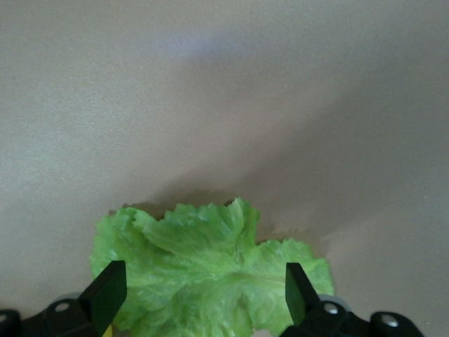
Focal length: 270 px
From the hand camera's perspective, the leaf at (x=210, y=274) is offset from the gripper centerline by 0.4 inches down.
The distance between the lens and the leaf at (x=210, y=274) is 7.0 inches.
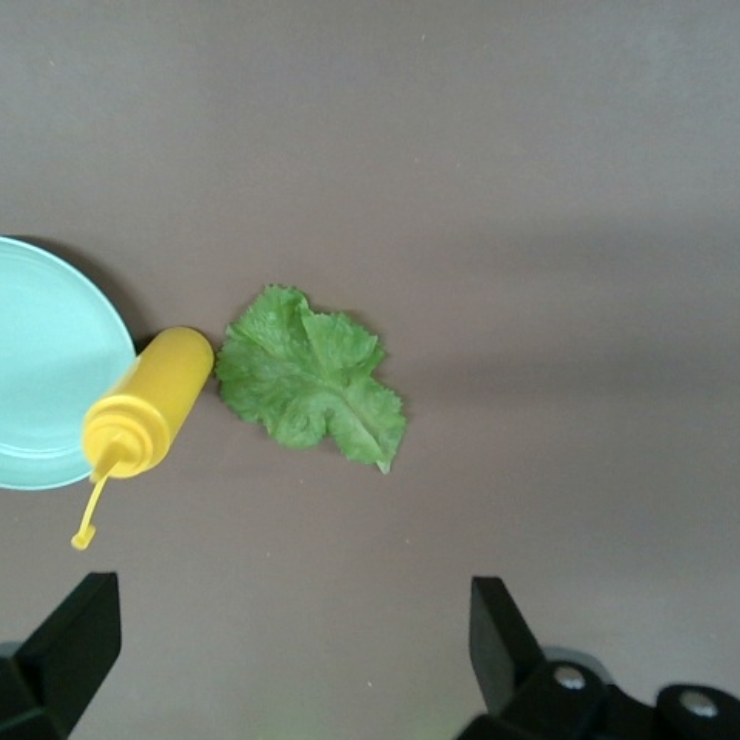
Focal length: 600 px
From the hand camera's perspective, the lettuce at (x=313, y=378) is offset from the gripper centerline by 0.9 inches up.
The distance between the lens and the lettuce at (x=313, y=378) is 17.8 inches.
